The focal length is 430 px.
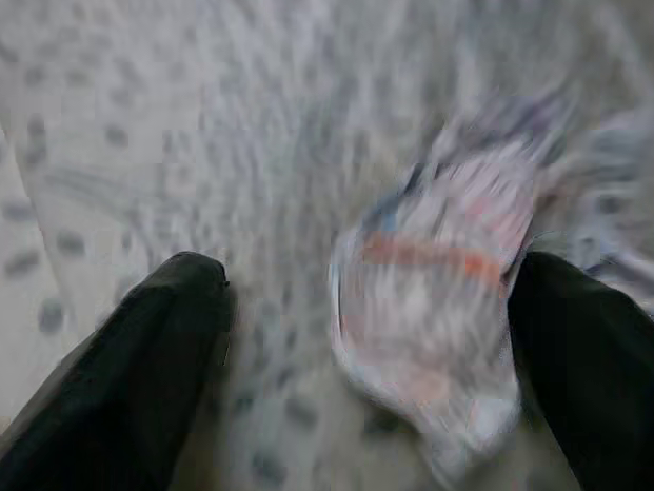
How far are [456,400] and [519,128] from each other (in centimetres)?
9.5

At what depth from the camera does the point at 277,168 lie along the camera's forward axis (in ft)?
0.395

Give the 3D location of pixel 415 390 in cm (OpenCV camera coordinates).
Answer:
(1.6, 2.6, 7.6)

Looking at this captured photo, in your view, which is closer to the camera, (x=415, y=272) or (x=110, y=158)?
(x=415, y=272)

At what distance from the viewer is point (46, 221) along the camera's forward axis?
0.343 feet

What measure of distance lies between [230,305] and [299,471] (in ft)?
0.128

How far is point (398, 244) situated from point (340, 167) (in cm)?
3.8

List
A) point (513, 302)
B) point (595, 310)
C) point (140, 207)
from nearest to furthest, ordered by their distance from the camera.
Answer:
point (595, 310) → point (513, 302) → point (140, 207)

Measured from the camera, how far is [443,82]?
14.9 centimetres

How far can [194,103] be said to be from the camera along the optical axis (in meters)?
0.133

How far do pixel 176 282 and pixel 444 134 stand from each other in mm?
93

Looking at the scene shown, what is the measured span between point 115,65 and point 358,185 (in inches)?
3.56

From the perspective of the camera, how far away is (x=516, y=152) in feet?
0.392

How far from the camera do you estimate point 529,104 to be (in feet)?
0.471

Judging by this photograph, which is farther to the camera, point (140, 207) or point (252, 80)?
point (252, 80)

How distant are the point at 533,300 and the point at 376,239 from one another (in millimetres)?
34

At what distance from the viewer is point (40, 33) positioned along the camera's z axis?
0.144 m

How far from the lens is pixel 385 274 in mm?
90

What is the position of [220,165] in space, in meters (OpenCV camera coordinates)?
(-0.030, -0.022, 0.119)

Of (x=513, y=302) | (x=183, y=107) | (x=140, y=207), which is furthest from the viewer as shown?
(x=183, y=107)

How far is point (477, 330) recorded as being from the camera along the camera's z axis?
8.1cm

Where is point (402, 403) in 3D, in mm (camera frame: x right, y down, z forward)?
(13, 28, 76)

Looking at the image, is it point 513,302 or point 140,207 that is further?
point 140,207
